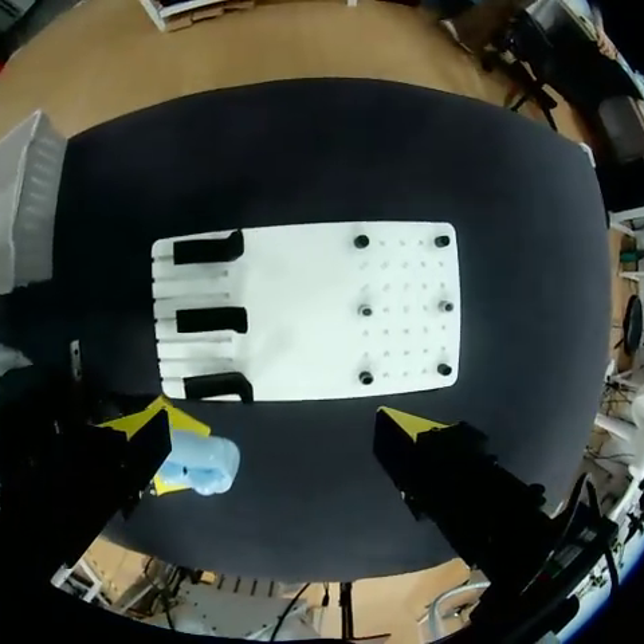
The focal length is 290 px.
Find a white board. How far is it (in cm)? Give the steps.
Pixel: (303, 282)
Edges: (303, 224), (311, 398)
Span in pixels = √((311 − 303)² + (398 − 224)²) = 174 px
Actual span ≈ 15.9 cm
Depth = focal length × actual span ÷ span in pixels = 290 × 15.9 ÷ 174 = 26.5 cm
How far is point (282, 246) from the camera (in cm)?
24.7
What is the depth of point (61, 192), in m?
0.27
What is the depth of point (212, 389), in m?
0.24
